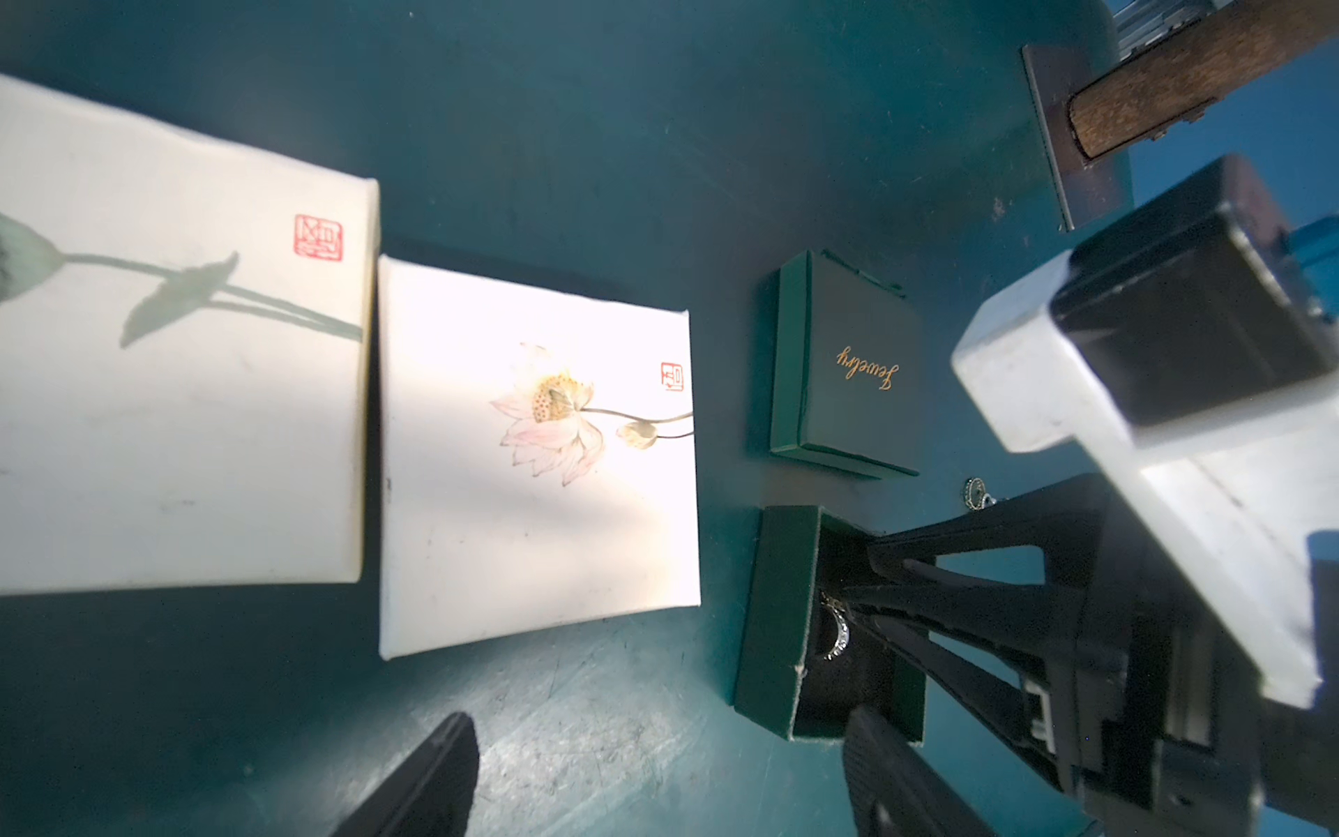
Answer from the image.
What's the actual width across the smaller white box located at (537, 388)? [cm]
8.4
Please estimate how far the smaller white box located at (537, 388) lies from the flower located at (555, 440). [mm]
14
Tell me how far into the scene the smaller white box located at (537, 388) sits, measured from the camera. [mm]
125
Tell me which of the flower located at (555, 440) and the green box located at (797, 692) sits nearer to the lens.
flower
